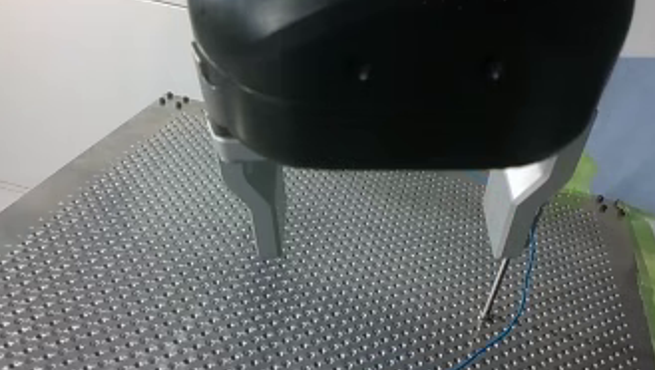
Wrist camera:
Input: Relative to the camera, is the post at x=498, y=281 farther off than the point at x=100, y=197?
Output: No.
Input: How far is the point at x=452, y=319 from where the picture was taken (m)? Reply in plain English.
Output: Looking through the camera, the point at x=452, y=319 is about 0.689 m away.
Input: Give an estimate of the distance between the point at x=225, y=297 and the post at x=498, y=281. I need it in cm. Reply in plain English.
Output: Measured in 3D, the distance from the point at x=225, y=297 to the post at x=498, y=281 is 30.7 cm.
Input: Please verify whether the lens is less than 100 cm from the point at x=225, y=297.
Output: Yes.
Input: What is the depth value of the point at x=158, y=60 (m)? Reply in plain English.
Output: The point at x=158, y=60 is at a depth of 1.600 m.
